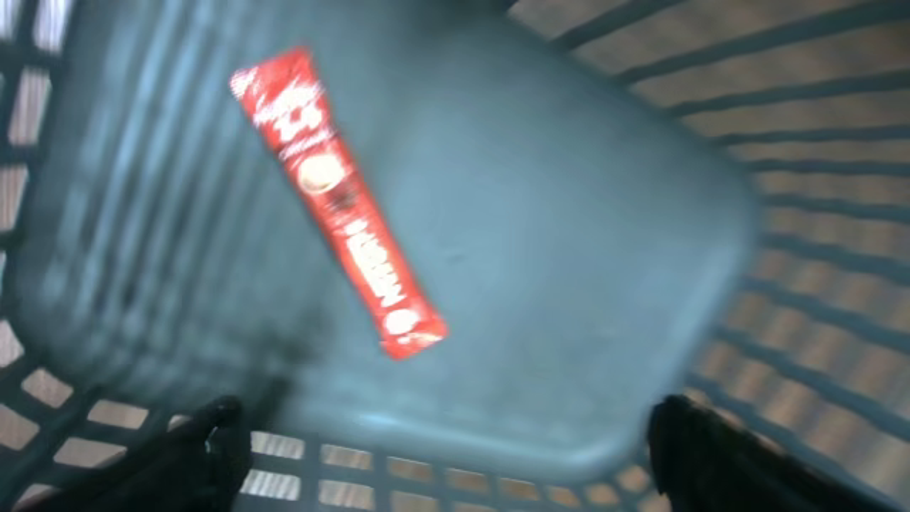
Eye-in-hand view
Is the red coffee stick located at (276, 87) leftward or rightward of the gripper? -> I'm going with left.
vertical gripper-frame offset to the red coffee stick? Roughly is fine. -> Jog 0.05 m up.
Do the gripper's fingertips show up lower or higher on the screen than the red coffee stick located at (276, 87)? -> In the picture, the gripper's fingertips appear lower than the red coffee stick located at (276, 87).
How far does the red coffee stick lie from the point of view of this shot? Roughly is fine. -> It's about 0.20 m away.
